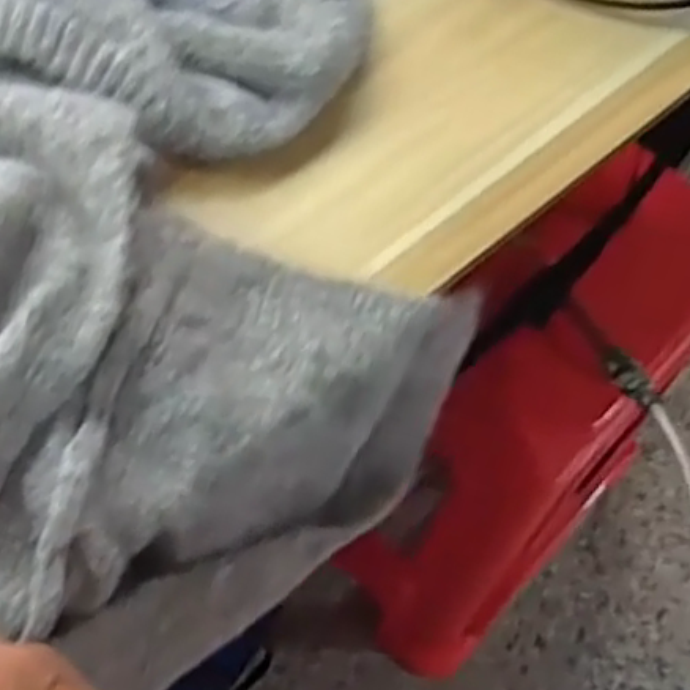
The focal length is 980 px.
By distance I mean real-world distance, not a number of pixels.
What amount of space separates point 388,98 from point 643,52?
168 mm

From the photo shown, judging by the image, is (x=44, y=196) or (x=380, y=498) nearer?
(x=44, y=196)

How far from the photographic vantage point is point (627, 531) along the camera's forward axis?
1229mm

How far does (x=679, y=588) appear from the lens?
3.962 ft

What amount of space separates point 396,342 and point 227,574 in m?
0.159

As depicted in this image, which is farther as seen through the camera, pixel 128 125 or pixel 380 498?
pixel 380 498

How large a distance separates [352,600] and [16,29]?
2.640 ft

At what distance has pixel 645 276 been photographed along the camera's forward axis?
0.818 metres

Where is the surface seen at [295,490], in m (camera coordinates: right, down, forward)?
(-0.029, 0.083, 0.556)

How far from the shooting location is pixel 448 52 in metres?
0.629

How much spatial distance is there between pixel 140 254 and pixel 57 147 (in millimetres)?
66

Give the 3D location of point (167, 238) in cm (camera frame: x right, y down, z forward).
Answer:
(-9.3, -5.5, 50.6)

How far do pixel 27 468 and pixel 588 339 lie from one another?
46.1 centimetres

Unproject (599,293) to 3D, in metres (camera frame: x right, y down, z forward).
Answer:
(0.205, -0.041, 0.823)

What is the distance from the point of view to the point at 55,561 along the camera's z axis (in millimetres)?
445

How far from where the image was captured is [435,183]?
1.923ft

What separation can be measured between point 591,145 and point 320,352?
22.3 centimetres

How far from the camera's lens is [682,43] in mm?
647

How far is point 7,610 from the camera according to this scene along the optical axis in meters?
0.438

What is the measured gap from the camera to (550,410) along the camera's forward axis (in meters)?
0.782
